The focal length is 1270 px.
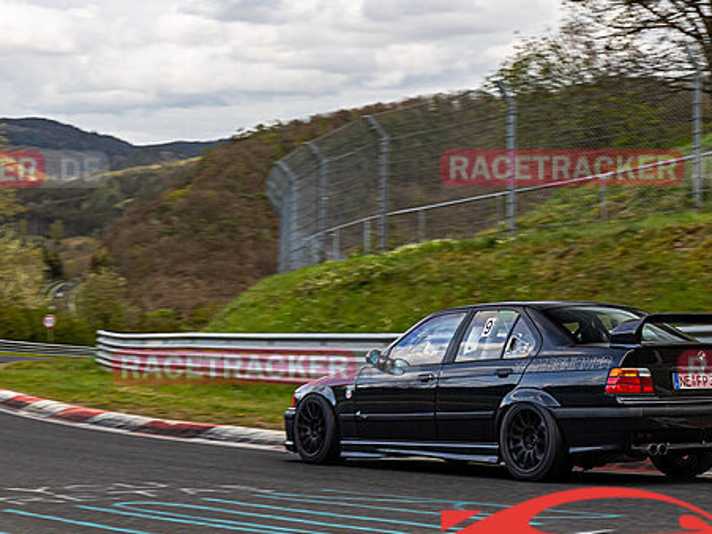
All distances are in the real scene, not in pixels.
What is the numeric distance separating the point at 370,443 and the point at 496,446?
58.6 inches

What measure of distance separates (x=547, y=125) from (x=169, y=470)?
1081 cm

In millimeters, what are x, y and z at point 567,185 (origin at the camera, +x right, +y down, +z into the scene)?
(3346, -1295, 20351)

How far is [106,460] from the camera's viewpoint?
442 inches

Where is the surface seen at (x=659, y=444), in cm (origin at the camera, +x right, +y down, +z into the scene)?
(211, 123, 909)

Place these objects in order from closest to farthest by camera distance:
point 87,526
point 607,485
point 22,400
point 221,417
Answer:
point 87,526 < point 607,485 < point 221,417 < point 22,400

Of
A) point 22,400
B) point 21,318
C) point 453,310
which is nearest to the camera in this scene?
point 453,310

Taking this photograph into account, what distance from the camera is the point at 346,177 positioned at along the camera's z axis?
24.5 metres

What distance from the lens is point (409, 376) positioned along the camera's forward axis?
35.3 ft

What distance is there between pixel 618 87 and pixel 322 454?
396 inches

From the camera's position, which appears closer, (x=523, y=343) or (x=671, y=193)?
(x=523, y=343)

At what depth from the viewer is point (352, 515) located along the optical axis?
8.02 m

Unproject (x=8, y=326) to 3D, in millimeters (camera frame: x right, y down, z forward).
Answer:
(-18860, 3242, 68027)

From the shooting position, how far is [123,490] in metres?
9.22

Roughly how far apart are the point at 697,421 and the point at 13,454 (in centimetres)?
613

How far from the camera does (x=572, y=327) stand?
9842 millimetres

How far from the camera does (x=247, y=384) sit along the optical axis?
20117 millimetres

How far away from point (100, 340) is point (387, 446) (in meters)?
18.6

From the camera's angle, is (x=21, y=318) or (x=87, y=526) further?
(x=21, y=318)

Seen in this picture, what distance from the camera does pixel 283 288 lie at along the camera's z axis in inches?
995

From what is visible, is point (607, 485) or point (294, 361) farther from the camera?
point (294, 361)

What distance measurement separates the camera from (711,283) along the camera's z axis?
53.6ft

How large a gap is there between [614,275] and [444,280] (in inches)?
137
